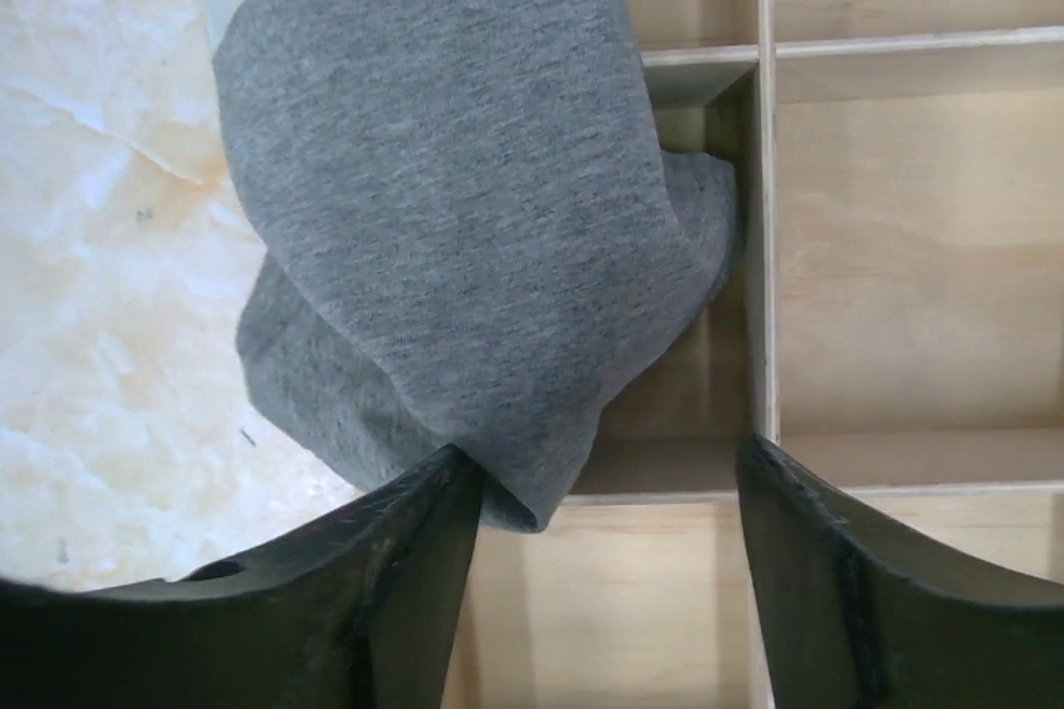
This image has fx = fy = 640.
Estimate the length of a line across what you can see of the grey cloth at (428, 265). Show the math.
Real span ≈ 11.1 cm
Endpoints: (263, 265), (727, 265)
Apparent span = 727 - 263 = 464 px
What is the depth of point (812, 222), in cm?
20.0
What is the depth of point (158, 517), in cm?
23.4
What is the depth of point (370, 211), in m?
0.117
